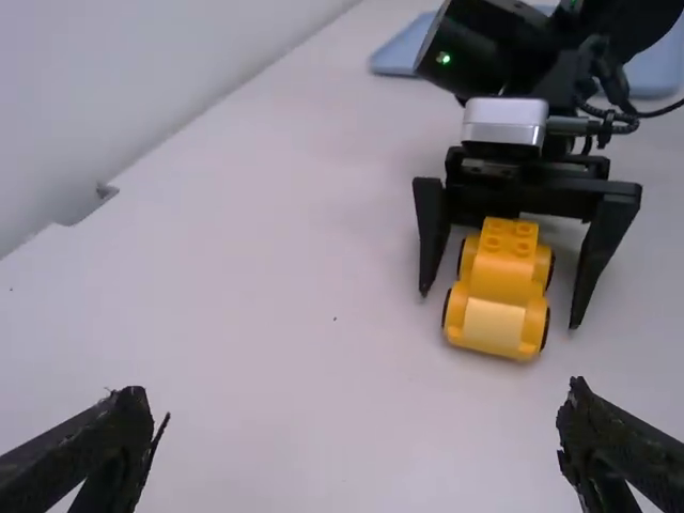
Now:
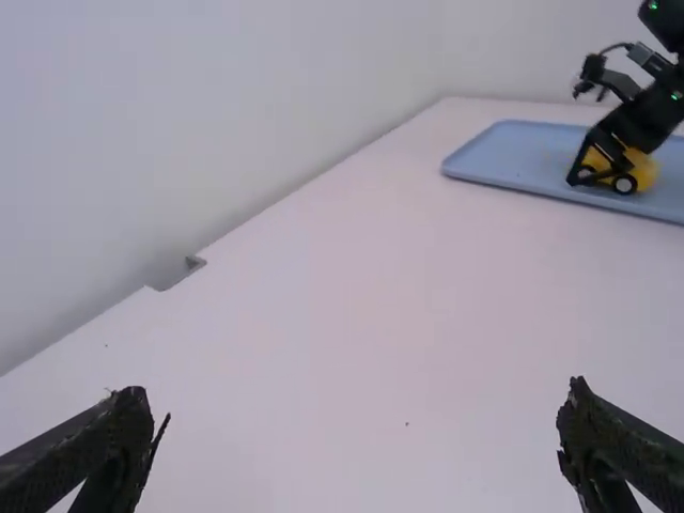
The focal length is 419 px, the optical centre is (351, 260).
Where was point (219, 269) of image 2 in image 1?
[132, 197]
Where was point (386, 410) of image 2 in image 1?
[313, 311]
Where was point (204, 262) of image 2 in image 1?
[116, 190]
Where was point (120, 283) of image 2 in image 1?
[21, 223]
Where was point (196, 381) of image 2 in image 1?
[113, 310]
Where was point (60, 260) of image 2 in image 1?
out of view
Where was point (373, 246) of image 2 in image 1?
[298, 152]
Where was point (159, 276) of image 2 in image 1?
[67, 208]
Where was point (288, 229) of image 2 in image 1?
[206, 145]
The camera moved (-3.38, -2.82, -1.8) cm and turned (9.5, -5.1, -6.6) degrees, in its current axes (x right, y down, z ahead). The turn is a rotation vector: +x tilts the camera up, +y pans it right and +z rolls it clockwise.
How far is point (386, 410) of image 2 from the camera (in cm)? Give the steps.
Same point in image 1: (313, 311)
Lens distortion: small
Corrected for the turn = (313, 311) rotated by (-9.5, 5.1, 6.6) degrees = (340, 380)
Shift in x = 340 - 386 = -46 px
Pixels from centre = 340 - 351 = -11 px
Depth = (focal length × move right - pixels from centre × move ahead) / shift = (419 × (-3.38) - (-11) × (-1.8)) / (-46) = (-1416.22 - 19.8) / (-46) = -1436.02 / (-46) = 31.2 cm
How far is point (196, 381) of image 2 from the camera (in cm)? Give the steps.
Same point in image 1: (113, 310)
Lens distortion: small
Corrected for the turn = (113, 310) rotated by (-9.5, 5.1, 6.6) degrees = (146, 353)
Shift in x = 146 - 196 = -50 px
Pixels from centre = 146 - 351 = -205 px
Depth = (focal length × move right - pixels from centre × move ahead) / shift = (419 × (-3.38) - (-205) × (-1.8)) / (-50) = (-1416.22 - 369) / (-50) = -1785.22 / (-50) = 35.7 cm
